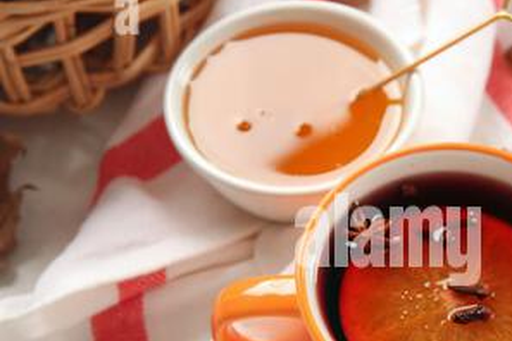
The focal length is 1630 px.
The breadth of the white ceramic bowl at x=261, y=18 is about 77 millimetres.
The distance from the orange slice in drink at x=455, y=317 to the white ceramic bowl at x=261, y=18 is 153 millimetres.
Out of the white ceramic bowl at x=261, y=18 and the orange slice in drink at x=455, y=317, closest to the camera is the orange slice in drink.
